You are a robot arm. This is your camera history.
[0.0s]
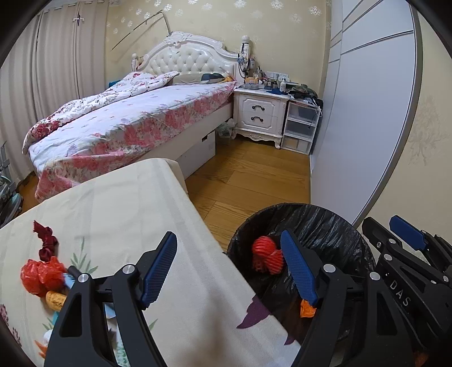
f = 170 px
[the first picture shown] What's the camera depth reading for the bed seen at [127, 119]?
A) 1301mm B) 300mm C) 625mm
C
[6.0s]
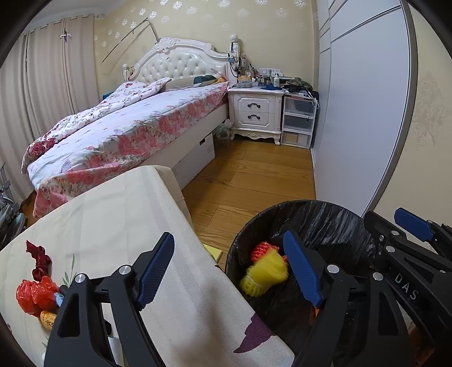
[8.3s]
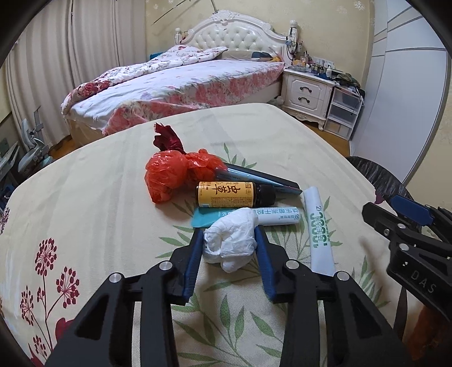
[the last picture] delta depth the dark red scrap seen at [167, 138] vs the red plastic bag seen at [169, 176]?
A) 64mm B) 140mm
A
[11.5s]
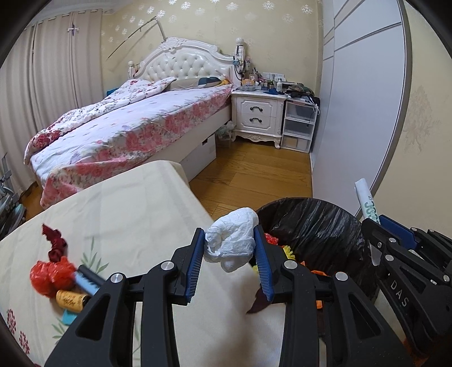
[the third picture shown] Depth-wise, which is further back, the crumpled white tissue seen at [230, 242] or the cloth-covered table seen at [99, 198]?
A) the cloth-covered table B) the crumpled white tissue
A
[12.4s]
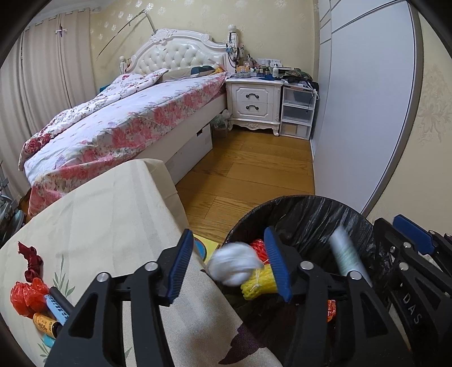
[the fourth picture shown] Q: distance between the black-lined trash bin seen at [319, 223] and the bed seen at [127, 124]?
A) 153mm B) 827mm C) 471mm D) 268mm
B
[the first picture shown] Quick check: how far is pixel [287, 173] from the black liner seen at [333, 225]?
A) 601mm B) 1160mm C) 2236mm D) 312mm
B
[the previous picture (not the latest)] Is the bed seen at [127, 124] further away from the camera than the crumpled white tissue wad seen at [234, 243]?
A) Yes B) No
A
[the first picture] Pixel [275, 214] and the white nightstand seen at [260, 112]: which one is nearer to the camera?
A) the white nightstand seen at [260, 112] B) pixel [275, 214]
B
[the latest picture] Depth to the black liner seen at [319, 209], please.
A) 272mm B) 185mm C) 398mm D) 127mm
A
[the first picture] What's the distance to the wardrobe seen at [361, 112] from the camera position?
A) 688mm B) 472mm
B
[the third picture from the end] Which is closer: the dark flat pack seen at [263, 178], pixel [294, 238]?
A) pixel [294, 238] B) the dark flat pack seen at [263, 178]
A
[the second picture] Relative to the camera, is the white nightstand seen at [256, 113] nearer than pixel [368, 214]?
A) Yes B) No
B
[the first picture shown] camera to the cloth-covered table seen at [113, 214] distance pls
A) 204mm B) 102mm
A
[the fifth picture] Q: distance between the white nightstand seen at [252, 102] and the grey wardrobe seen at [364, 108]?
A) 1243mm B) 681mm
A
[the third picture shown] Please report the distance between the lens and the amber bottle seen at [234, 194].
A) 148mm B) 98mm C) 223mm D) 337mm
A
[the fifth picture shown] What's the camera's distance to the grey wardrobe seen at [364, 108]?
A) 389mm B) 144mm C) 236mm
A
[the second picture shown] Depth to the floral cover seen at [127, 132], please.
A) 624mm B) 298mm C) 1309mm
A
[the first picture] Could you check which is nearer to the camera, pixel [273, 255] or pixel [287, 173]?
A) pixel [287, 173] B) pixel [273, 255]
B
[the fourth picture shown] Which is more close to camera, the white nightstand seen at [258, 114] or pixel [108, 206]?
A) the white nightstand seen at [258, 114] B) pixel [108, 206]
B
